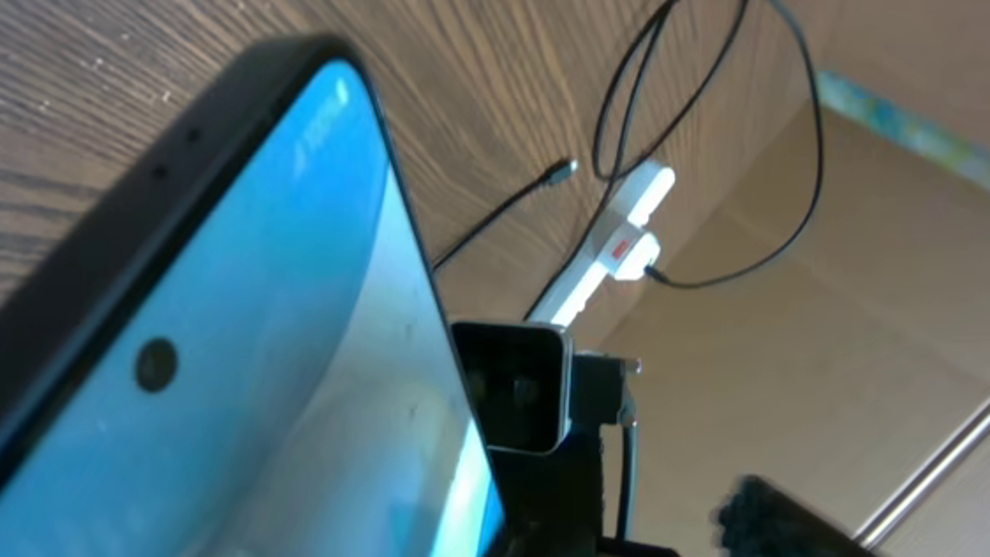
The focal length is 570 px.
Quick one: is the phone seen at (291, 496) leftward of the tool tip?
yes
